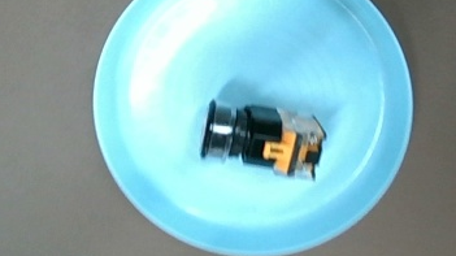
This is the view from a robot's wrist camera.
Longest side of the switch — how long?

0.065 meters.

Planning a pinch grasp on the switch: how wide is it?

0.034 meters.

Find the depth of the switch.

0.275 meters.

